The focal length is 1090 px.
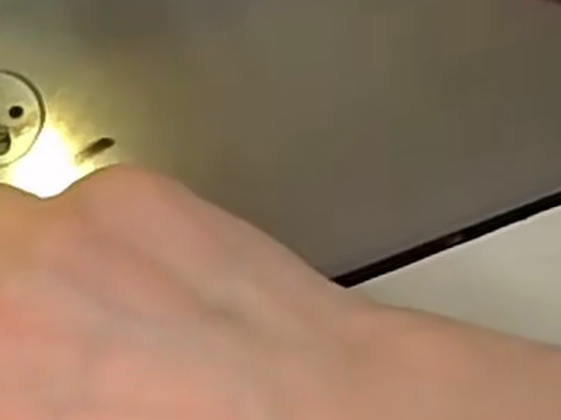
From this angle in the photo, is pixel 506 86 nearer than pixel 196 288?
No

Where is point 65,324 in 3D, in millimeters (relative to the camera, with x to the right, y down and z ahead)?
(-41, 22, 210)

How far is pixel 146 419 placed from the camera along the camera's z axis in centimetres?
21.1

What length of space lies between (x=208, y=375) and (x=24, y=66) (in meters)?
0.119

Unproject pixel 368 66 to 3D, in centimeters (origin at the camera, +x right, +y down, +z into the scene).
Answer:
(3.9, -6.4, 48.1)

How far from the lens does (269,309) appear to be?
221mm

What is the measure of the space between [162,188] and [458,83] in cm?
25.5

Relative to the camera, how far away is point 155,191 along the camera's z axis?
22.6 cm

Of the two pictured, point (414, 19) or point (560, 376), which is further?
point (414, 19)

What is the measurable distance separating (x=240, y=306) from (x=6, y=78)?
0.357ft

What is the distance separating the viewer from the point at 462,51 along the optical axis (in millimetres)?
455

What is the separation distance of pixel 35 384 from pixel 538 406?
0.098 meters

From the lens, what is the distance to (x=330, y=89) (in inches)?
19.34

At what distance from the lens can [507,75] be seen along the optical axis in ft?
1.449

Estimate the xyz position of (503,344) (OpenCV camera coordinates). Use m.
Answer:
(0.046, 0.028, 0.225)

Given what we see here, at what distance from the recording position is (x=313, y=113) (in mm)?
496

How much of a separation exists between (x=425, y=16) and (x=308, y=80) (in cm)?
6.3

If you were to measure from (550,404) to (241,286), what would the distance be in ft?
0.215

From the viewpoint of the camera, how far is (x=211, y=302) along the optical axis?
220 mm

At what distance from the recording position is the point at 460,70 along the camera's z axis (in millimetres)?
456
